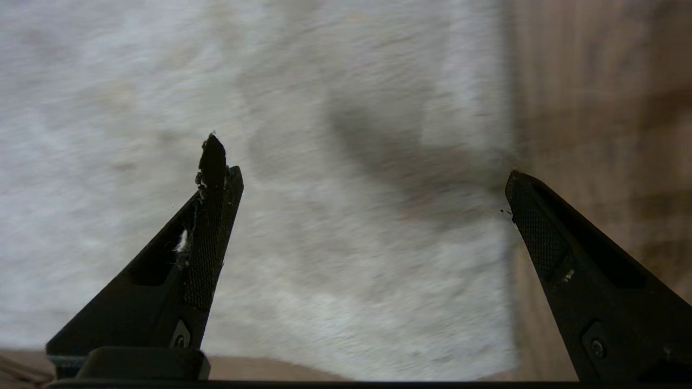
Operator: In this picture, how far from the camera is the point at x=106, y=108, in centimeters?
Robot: It's 19.2 centimeters away.
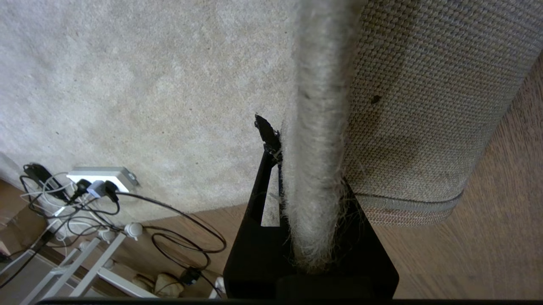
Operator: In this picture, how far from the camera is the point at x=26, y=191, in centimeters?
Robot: It's 106.6 centimeters away.
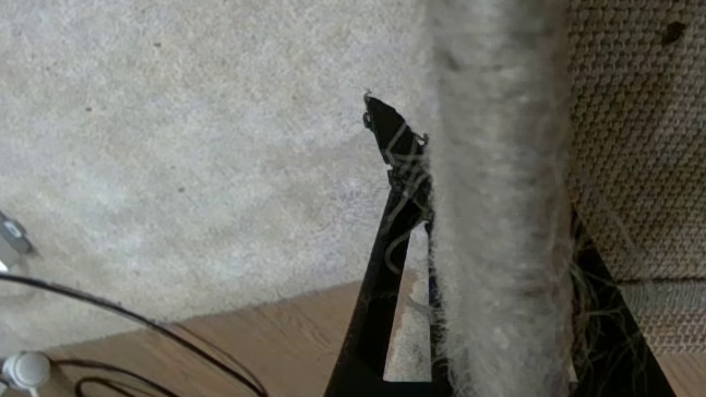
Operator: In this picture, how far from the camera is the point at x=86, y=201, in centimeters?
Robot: It's 63.2 centimeters away.
